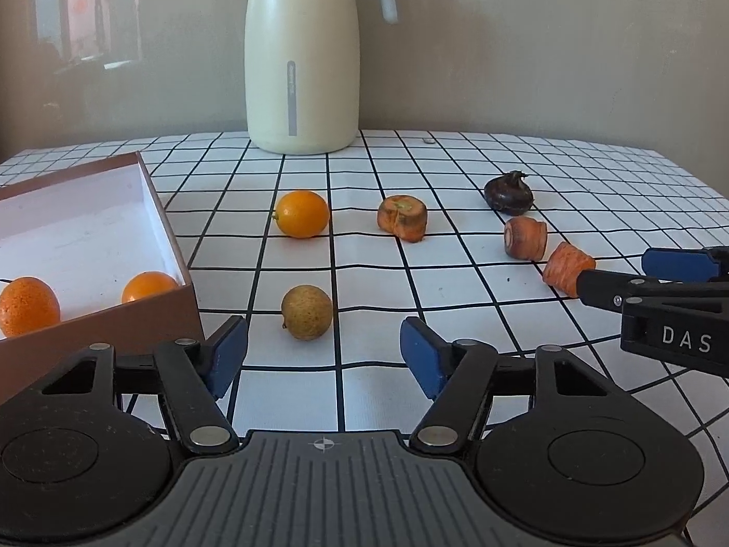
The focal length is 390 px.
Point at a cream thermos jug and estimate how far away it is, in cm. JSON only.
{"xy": [302, 25], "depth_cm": 36.0}
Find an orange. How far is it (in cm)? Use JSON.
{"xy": [302, 212], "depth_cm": 26.4}
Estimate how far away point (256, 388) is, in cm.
16.6
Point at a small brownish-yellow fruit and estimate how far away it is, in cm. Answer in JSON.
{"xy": [305, 306], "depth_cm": 18.3}
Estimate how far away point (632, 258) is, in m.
0.247
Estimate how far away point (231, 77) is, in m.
0.512
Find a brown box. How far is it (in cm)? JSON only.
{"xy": [80, 229], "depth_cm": 28.2}
